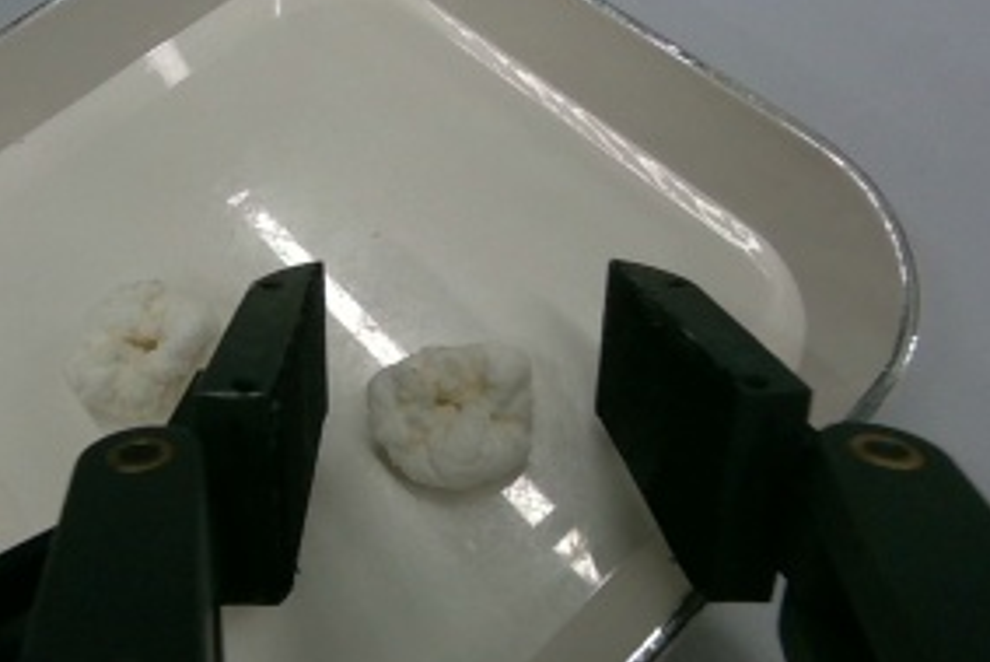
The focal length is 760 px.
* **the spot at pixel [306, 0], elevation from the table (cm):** 0
